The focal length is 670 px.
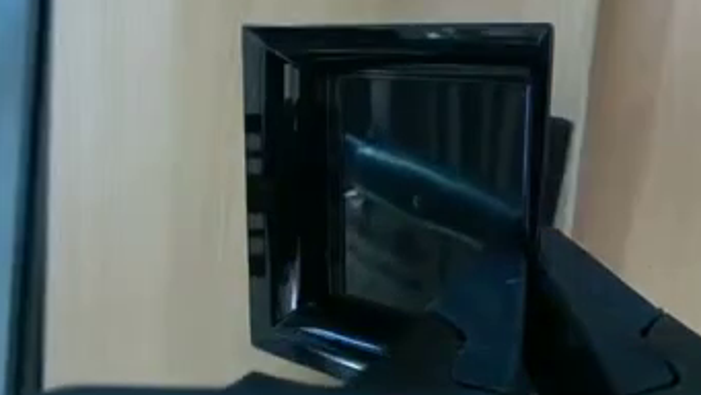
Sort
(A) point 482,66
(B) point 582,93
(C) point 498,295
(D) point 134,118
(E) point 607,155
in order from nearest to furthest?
(C) point 498,295 → (A) point 482,66 → (B) point 582,93 → (E) point 607,155 → (D) point 134,118

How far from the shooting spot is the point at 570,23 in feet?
0.577

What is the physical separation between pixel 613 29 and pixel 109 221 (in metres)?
0.195

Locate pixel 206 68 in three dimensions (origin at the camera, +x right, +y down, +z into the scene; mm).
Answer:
(-48, -44, 236)

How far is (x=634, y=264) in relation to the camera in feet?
0.687

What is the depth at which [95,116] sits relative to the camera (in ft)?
0.864

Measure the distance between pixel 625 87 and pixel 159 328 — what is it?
7.41 inches

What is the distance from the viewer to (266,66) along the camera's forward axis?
13.3 cm

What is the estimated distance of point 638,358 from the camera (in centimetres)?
6.0

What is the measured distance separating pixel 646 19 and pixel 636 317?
0.533ft

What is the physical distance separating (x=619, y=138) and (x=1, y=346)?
1.386m

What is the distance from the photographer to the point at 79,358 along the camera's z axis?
0.286 m

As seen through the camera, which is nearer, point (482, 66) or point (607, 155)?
point (482, 66)

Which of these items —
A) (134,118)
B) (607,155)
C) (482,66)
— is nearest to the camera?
(482,66)

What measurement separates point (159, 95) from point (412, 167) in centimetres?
14.0

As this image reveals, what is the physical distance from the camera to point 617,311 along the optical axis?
2.76 inches

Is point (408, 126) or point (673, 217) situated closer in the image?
point (408, 126)

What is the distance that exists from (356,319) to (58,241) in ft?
0.591

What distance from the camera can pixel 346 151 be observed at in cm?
14.2

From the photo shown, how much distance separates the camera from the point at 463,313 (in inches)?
2.88

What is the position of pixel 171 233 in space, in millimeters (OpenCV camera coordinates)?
(-62, 12, 252)

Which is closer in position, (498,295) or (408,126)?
(498,295)

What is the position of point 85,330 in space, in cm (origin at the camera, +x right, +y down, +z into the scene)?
(-10.0, 5.0, 28.1)
